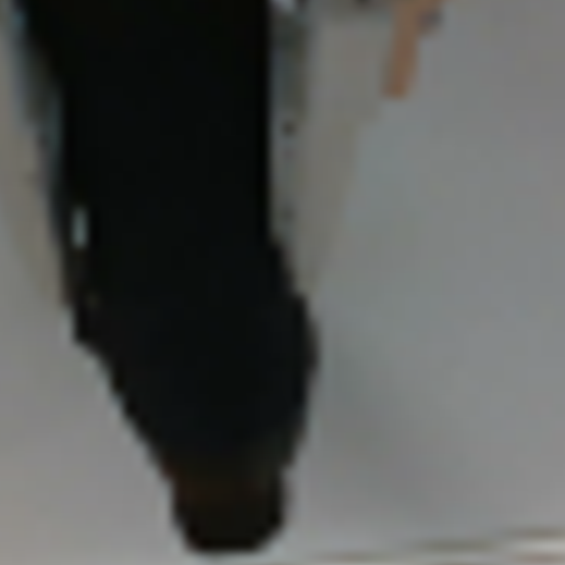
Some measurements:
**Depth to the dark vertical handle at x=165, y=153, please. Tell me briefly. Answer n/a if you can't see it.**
The depth is 18.2 centimeters.

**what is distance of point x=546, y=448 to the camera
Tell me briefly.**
That's 46.2 centimeters.

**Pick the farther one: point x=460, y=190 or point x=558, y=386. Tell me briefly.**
Farther: point x=558, y=386

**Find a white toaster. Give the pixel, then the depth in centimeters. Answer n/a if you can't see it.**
n/a

